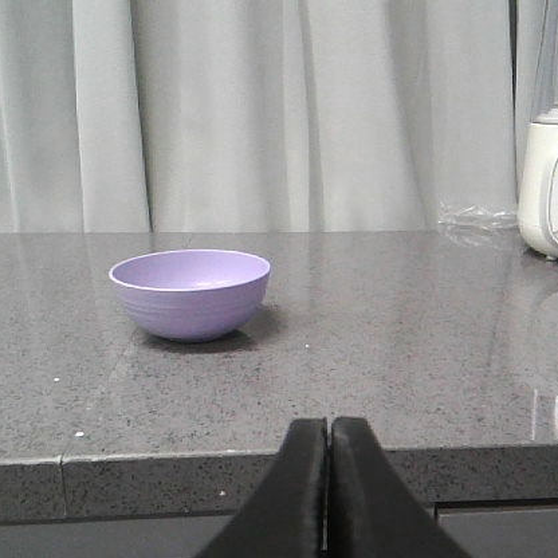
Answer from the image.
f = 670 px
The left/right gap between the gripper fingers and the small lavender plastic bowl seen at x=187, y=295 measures 0.106 meters left.
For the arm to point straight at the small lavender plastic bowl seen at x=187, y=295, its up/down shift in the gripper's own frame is 0.108 meters down.
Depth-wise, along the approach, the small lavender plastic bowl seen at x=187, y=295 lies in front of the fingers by 0.376 meters.
